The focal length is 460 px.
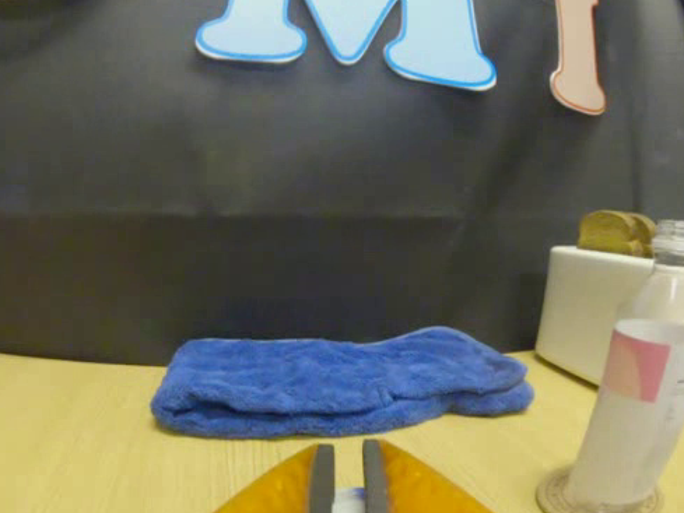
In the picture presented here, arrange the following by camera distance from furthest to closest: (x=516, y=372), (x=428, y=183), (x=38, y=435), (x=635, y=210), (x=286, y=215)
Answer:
(x=635, y=210) → (x=428, y=183) → (x=286, y=215) → (x=516, y=372) → (x=38, y=435)

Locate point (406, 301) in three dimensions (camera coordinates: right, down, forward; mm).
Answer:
(79, 62, 541)

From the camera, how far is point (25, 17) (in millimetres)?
374

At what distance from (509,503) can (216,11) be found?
61.9 cm

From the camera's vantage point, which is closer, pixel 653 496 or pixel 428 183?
pixel 653 496

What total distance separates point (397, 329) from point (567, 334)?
0.222 m

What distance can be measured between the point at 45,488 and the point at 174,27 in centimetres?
53.2

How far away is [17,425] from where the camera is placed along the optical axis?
0.279 meters

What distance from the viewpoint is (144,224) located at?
1.481 ft

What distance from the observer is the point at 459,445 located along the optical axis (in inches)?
13.33

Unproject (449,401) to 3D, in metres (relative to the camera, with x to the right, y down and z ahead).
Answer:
(0.103, 0.158, 0.398)

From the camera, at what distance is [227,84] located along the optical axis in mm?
459

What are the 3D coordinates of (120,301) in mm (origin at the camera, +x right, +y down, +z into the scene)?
(-248, 57, 456)

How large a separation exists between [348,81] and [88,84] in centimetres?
30.7

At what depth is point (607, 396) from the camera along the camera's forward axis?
0.699 feet

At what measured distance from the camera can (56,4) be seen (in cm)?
38.7

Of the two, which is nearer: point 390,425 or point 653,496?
point 653,496

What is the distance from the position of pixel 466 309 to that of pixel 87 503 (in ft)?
1.616

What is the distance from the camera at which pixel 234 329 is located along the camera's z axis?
1.617 ft

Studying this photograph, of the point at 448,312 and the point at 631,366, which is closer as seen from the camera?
the point at 631,366

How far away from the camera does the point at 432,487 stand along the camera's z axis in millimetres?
93

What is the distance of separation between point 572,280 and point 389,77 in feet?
1.205

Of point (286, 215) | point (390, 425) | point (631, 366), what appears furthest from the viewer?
point (286, 215)
